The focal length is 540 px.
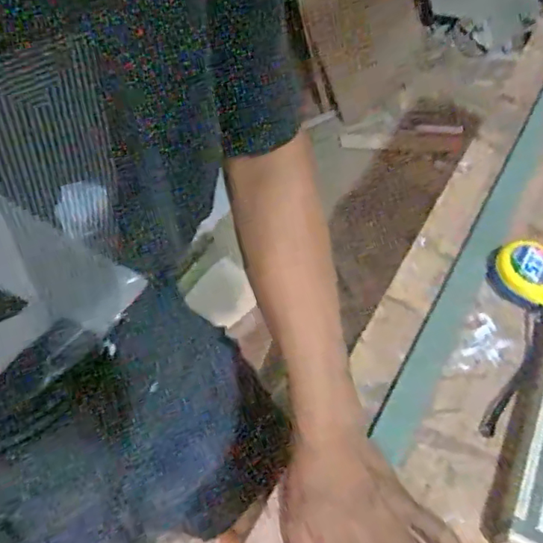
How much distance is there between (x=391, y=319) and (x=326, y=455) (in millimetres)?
179

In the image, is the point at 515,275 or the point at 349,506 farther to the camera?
the point at 515,275

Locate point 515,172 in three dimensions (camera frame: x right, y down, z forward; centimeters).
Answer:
(34.0, -13.7, 72.5)

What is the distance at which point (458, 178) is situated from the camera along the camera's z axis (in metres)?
0.665

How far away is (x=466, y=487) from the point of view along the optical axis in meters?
0.450

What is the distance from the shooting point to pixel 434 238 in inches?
23.51

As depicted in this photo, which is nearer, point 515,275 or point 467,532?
point 467,532

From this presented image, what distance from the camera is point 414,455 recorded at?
466 mm

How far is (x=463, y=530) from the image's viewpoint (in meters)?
0.429

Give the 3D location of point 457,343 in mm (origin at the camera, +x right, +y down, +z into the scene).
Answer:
(183, 71, 526)

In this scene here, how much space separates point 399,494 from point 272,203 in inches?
9.42

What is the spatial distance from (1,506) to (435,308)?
409 millimetres

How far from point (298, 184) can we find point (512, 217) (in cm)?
41.9

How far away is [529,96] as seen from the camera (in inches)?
30.53

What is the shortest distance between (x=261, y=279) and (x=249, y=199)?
0.064 meters

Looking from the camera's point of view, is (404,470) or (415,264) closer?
(404,470)

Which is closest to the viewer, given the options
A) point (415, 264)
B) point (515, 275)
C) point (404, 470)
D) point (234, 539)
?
point (404, 470)

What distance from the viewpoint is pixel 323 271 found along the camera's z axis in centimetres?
41.2

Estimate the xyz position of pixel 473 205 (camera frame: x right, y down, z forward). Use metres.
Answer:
(0.245, -0.080, 0.639)

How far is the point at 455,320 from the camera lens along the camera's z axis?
53.7 cm

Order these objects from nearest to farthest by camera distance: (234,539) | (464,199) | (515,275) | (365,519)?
(365,519) → (515,275) → (464,199) → (234,539)

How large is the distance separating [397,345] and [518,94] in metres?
0.504

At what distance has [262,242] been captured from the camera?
0.418 metres
